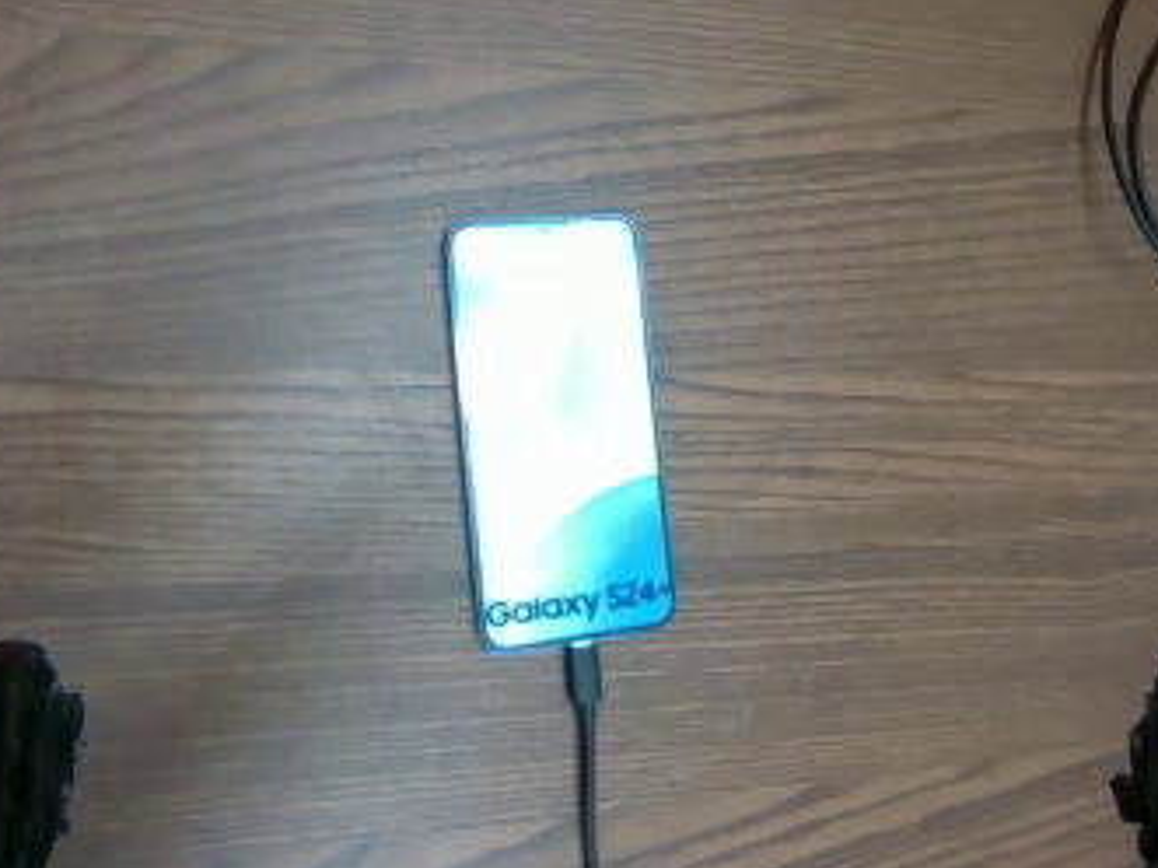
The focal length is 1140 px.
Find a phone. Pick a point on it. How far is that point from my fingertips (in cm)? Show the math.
Where the fingertips would meet: at (610, 709), depth ≈ 9.5 cm
Phone: at (544, 271), depth ≈ 43.3 cm
Forward = object depth − fingertip depth = 43.3 − 9.5 = 33.8 cm
Right of the fingertips ≈ -2.9 cm
Down from the fingertips ≈ -4.7 cm
Total distance = √(forward² + right² + down²) = √(33.8² + (-2.9)² + (-4.7)²) = 34.2 cm
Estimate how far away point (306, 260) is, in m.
0.415
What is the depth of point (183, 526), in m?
0.390
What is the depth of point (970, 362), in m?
0.498
